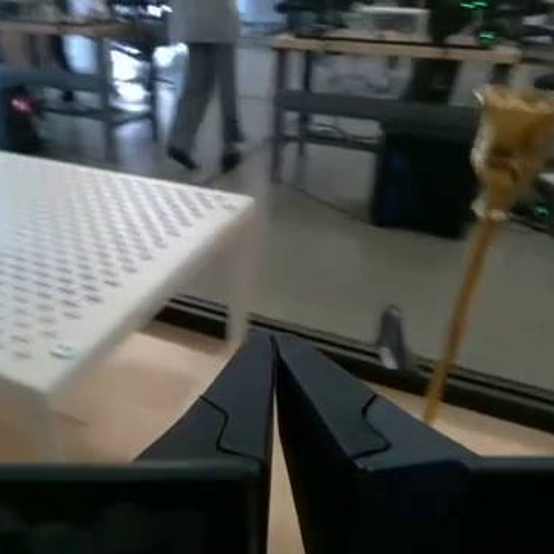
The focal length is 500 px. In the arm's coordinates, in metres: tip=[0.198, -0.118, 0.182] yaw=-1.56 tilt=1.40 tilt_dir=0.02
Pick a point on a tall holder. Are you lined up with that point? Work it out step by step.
Tall holder: at (523, 114)
Going straight down, the gripper lands at: (279, 529)
Gap right in the picture ~ 0.088 m
Gap up in the picture ~ 0.091 m
Picture right, in the arm's axes = (cos(yaw), sin(yaw)) = (cos(-1.56), sin(-1.56)) = (0.011, -1.000)
Picture up, in the arm's axes = (-sin(yaw), cos(yaw)) = (1.000, 0.011)
Move = gap right * picture right + gap up * picture up = 0.088 * (0.011, -1.000) + 0.091 * (1.000, 0.011) = (0.092, -0.087) m
Target = tip + move = (0.198, -0.118) + (0.092, -0.087) = (0.290, -0.205) m
Distance to move = sqrt(0.092**2 + (-0.087)**2) = 0.127 m
Lined up (within 0.02 m)? 0.127 >= 0.02, so no
